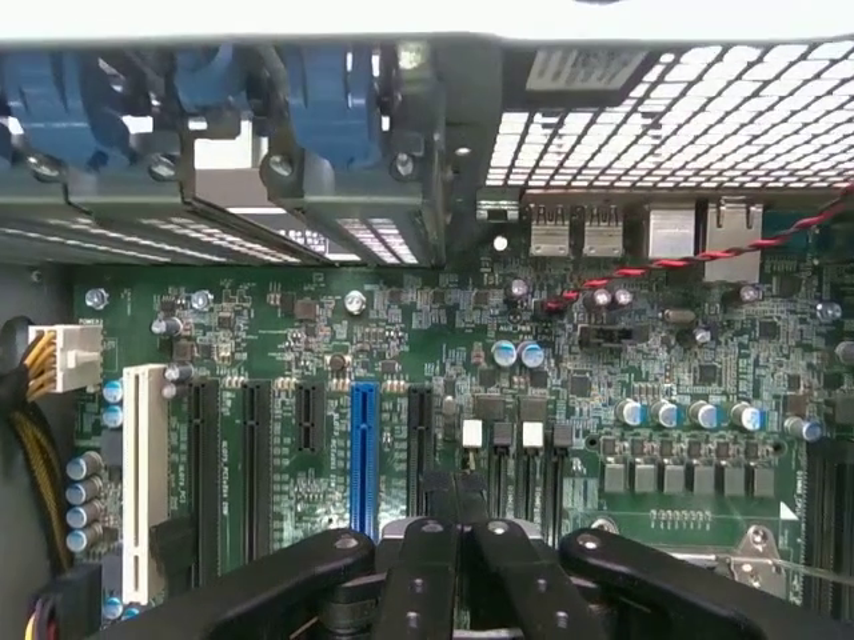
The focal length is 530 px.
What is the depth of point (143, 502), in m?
0.19
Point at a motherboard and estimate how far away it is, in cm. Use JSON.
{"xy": [654, 412], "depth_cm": 18.8}
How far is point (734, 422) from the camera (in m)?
0.19
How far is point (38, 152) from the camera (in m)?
0.09
